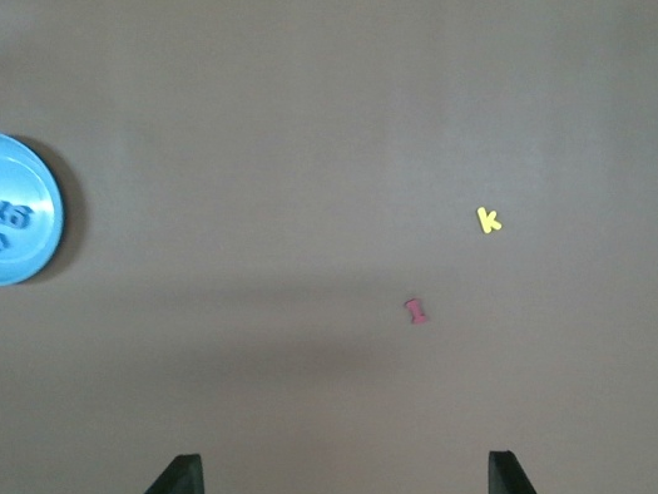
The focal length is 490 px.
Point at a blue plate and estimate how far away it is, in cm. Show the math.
Pixel: (31, 248)
Edges: (20, 141), (20, 282)
Size in pixels = 282 - 141 = 141 px
Actual size ≈ 18.3 cm
Depth = focal length × actual size / size in pixels = 490 × 18.3 / 141 = 63.6 cm
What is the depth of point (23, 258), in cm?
64.3
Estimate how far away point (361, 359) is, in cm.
64.7
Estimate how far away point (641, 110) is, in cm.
59.4
